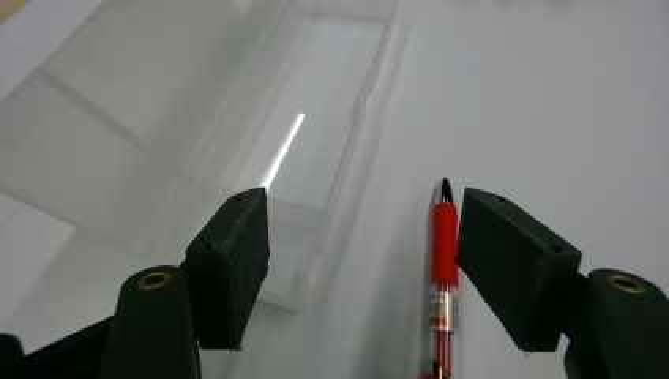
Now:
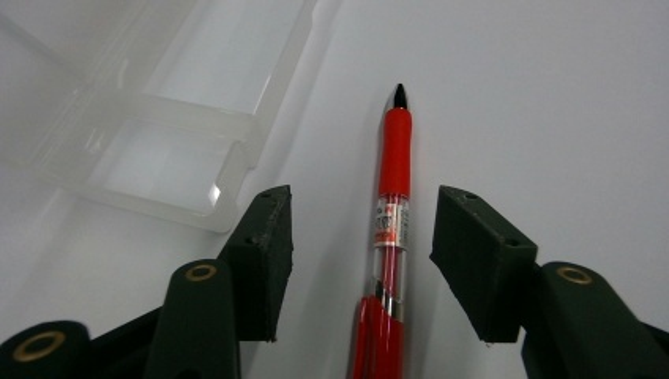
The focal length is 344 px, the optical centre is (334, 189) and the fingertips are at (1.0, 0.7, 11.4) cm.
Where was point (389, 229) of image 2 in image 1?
[442, 315]
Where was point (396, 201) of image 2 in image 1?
[447, 289]
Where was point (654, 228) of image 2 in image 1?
out of view
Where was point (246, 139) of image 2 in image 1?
[317, 227]
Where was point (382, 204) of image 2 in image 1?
[435, 291]
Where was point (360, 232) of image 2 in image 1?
[415, 319]
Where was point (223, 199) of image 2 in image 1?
[300, 283]
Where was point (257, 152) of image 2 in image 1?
[324, 238]
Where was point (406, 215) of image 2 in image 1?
[456, 301]
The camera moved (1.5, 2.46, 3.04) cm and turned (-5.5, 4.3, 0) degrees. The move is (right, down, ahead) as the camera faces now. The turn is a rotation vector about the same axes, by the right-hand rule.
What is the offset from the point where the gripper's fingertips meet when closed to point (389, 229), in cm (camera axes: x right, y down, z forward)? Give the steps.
Match in image 1: (442, 315)
Lens distortion: small
Without the rotation = (442, 315) rotated by (5.5, -4.3, 0) degrees = (412, 277)
Disparity in y = 277 − 229 = 48 px
Pixels from centre = 277 − 189 = 88 px
Depth = (focal length × move down − pixels from centre × move ahead) ÷ disparity = (344 × 2.46 − 88 × 3.04) ÷ 48 = (846.24 − 267.52) ÷ 48 = 578.72 ÷ 48 = 12.1 cm
Right of the camera = (x − centre x) × depth ÷ focal length = (389 − 334) × 12.1 ÷ 344 = 1.9 cm
Down from the camera = (y − centre y) × depth ÷ focal length = (229 − 189) × 12.1 ÷ 344 = 1.4 cm
From the fingertips = (right, down, depth) − fingertips = (1.9, 1.4, 12.1) − (1.0, 0.7, 11.4) = (0.9, 0.7, 0.7) cm
Would closing now pinch that exact spot? yes
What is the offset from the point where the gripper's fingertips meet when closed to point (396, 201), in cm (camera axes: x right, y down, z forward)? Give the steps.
Match in image 1: (447, 289)
Lens distortion: small
Without the rotation = (447, 289) rotated by (5.5, -4.3, 0) degrees = (417, 252)
Disparity in y = 252 − 201 = 51 px
Pixels from centre = 252 − 189 = 63 px
Depth = (focal length × move down − pixels from centre × move ahead) ÷ disparity = (344 × 2.46 − 63 × 3.04) ÷ 51 = (846.24 − 191.52) ÷ 51 = 654.72 ÷ 51 = 12.8 cm
Right of the camera = (x − centre x) × depth ÷ focal length = (396 − 334) × 12.8 ÷ 344 = 2.3 cm
Down from the camera = (y − centre y) × depth ÷ focal length = (201 − 189) × 12.8 ÷ 344 = 0.4 cm
From the fingertips = (right, down, depth) − fingertips = (2.3, 0.4, 12.8) − (1.0, 0.7, 11.4) = (1.3, -0.3, 1.4) cm
Would closing now pinch that exact spot? maybe
